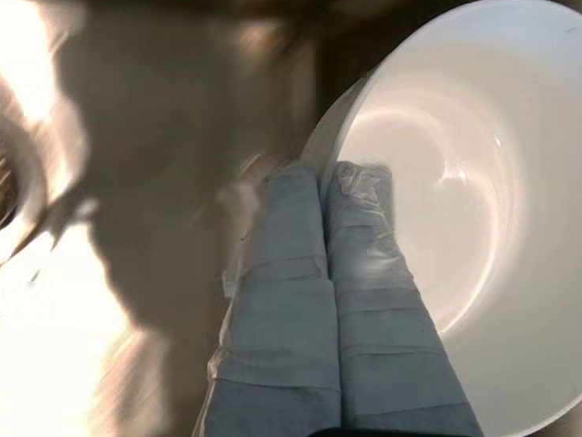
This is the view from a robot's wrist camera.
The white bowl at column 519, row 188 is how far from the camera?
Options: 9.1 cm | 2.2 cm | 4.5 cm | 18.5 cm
18.5 cm
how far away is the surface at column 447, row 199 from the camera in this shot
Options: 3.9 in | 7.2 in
7.2 in
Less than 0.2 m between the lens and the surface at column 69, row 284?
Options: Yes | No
No
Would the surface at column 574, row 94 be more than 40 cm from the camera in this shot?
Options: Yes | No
No
